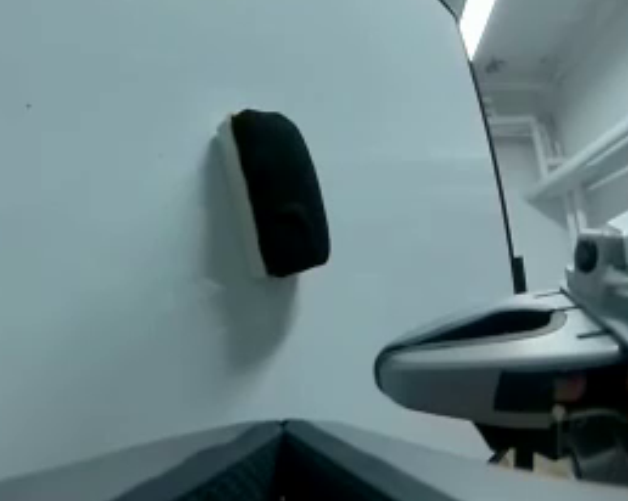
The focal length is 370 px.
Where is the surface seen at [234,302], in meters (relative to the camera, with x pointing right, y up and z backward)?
(-0.050, -0.033, -0.226)

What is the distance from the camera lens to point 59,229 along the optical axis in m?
0.160

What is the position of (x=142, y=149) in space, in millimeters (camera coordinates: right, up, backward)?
(-101, 60, -199)

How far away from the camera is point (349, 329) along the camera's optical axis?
296 mm

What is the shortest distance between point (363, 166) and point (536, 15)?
3.757m

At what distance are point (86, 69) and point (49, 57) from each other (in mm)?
23

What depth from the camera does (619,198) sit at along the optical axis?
2.720 m

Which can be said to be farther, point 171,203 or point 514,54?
point 514,54

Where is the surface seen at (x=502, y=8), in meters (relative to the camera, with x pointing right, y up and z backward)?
(1.713, 2.131, -2.754)

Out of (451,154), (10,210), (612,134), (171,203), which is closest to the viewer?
(10,210)

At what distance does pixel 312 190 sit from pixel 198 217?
0.252 ft

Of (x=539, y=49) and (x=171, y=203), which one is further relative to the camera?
(x=539, y=49)

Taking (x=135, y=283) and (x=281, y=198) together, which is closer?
(x=135, y=283)

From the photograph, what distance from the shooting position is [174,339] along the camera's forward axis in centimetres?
19.4

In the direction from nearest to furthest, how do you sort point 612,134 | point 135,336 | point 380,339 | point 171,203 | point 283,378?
point 135,336, point 171,203, point 283,378, point 380,339, point 612,134

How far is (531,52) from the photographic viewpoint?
317.7 centimetres

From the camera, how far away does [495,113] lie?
3507 mm

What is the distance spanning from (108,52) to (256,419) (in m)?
0.251

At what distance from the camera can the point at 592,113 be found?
8.915 feet

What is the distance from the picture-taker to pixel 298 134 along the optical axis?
247mm

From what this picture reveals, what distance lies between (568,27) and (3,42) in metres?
4.243

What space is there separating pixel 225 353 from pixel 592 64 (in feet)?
12.851

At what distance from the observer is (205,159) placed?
0.751 feet
